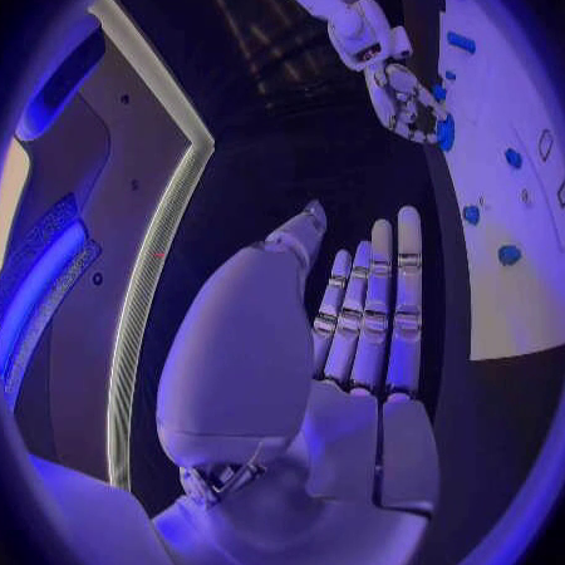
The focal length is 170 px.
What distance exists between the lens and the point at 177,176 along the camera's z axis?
122.8cm

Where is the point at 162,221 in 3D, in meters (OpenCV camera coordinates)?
(-1.005, -0.402, 1.174)

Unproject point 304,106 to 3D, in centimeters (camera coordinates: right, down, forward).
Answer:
(15.7, -106.2, 99.7)

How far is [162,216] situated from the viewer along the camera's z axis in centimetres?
117.0

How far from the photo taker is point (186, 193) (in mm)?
1308

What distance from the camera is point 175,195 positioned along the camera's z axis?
123.5 centimetres

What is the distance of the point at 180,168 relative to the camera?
1232mm

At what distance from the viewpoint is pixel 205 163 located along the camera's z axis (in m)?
1.404

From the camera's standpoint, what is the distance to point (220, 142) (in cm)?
144.5

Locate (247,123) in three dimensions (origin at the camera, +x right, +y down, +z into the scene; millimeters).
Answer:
(-315, -1125, 1228)

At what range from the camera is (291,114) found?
105.6 cm

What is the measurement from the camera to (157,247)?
1.161 meters
